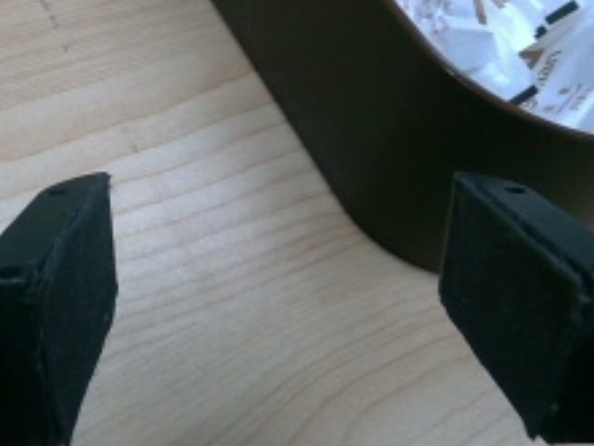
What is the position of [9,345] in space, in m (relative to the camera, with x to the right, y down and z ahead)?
(-0.036, 0.015, 0.069)

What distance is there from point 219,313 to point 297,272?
0.080ft

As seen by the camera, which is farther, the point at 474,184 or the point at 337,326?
the point at 337,326

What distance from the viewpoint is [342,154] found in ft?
0.528

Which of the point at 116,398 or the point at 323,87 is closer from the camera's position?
the point at 116,398

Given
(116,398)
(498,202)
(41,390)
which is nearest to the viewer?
(41,390)

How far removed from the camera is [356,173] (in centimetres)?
15.9

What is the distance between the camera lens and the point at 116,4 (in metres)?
0.199

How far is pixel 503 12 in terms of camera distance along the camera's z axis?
0.167 m

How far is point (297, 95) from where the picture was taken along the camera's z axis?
6.83 inches

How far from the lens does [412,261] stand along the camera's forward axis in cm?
16.5

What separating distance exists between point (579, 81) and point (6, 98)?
16.0 centimetres

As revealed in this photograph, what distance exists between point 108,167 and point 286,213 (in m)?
0.053

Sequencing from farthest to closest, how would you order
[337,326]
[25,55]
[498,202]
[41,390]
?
[25,55] > [337,326] > [498,202] > [41,390]

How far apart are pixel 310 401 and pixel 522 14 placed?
4.73 inches

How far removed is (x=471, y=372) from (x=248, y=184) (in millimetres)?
79

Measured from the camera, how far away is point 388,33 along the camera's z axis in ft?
0.414

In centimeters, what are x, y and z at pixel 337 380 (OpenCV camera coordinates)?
(1.0, 3.9, 14.7)

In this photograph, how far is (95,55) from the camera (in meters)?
0.186

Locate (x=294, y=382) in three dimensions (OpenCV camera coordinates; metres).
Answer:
(-0.001, 0.040, 0.144)

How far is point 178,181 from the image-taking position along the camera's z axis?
0.549ft

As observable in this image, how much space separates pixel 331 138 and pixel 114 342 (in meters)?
0.080

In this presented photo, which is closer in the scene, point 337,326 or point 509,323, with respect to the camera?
point 509,323
